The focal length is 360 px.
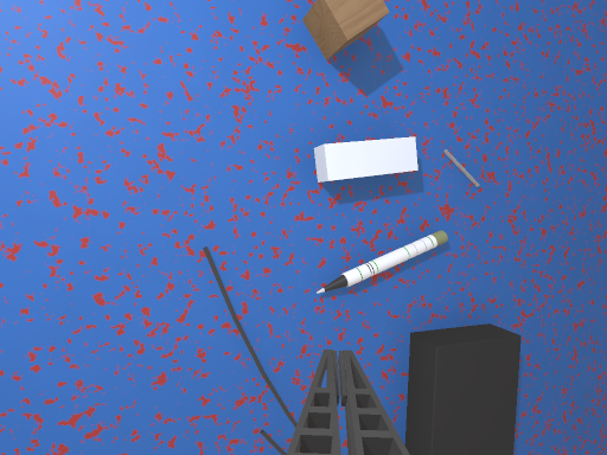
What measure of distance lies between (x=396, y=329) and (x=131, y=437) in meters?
0.246

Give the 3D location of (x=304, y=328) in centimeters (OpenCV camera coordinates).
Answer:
(0.1, 9.1, 31.8)

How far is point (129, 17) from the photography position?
25.6cm

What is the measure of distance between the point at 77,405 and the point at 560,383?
51.9 centimetres

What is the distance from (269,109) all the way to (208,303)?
0.167 m

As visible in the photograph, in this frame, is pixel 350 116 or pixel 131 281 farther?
pixel 350 116

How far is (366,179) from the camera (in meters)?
0.330

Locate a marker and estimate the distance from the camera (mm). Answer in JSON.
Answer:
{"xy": [387, 261], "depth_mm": 329}

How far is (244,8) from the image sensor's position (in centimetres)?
28.3

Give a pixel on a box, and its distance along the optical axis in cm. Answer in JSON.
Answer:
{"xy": [462, 391], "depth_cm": 33.5}

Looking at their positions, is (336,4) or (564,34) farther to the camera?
(564,34)

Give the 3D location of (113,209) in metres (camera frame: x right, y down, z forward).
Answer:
(-0.139, -0.013, 0.260)

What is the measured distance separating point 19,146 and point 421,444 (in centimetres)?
41.3

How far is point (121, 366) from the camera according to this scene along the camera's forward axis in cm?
26.9

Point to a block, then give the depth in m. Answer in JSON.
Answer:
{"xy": [365, 158], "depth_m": 0.303}

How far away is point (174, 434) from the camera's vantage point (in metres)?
0.286

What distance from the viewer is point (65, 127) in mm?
247

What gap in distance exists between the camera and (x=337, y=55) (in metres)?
0.312

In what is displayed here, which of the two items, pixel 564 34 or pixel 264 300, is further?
pixel 564 34

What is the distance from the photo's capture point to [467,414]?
1.113 feet
